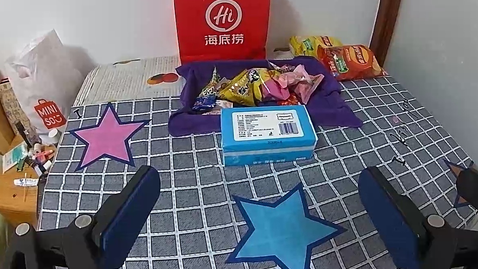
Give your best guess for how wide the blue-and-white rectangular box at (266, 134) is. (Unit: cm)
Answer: 9.9 centimetres
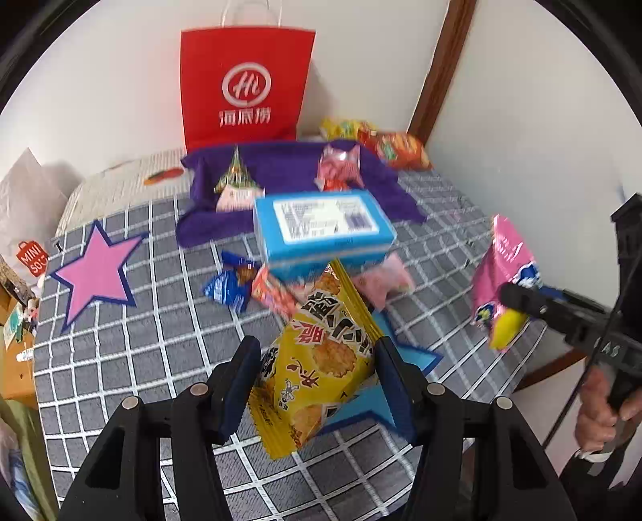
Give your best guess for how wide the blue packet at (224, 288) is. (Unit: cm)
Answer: 3.2 centimetres
